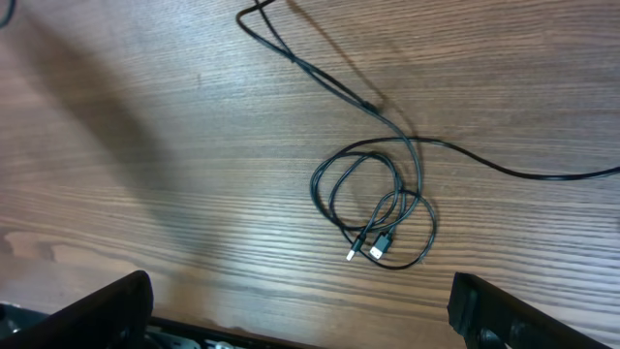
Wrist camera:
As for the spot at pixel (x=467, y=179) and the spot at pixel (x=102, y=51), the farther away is the spot at pixel (x=102, y=51).
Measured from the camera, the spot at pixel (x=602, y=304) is 10.8 in away.
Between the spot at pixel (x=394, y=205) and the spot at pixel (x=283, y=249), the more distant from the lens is the spot at pixel (x=283, y=249).
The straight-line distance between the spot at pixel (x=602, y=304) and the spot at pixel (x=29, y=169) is 28.7 in.
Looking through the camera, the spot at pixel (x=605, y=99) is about 8.8 in away.
